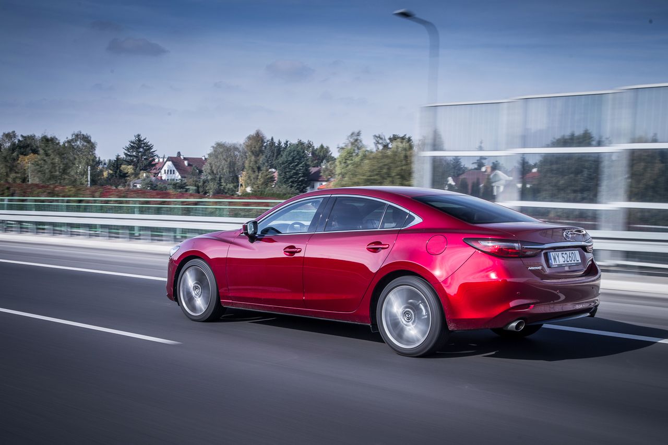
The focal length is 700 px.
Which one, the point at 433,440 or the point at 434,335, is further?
the point at 434,335

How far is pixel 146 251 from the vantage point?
17.4 m

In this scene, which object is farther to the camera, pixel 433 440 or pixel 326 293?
pixel 326 293

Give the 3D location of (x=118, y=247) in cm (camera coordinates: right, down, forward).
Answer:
(-570, 65, 1847)

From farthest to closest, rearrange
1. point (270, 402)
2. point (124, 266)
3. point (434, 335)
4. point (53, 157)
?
point (53, 157)
point (124, 266)
point (434, 335)
point (270, 402)

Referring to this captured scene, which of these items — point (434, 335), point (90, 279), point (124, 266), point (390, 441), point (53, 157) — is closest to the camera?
point (390, 441)

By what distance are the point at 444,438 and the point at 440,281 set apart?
177cm

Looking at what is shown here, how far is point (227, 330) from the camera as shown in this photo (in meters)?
7.29

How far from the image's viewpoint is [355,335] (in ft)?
23.2

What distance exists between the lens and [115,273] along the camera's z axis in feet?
40.6

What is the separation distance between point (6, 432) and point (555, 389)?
372 centimetres

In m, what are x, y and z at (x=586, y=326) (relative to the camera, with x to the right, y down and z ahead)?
(2.72, 1.12, 7.52)

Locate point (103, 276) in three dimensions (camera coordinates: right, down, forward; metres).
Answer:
(-3.97, 0.92, 11.97)

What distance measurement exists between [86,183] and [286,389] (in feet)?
261

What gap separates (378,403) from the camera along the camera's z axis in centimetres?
480

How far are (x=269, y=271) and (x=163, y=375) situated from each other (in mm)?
1787

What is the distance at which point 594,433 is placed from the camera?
421 centimetres

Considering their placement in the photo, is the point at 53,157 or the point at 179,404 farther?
the point at 53,157

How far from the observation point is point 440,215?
5.97 meters

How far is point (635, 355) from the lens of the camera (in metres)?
6.21

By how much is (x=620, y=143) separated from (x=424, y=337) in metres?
7.53

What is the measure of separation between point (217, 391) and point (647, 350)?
13.0ft

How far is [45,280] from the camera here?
11.3 metres
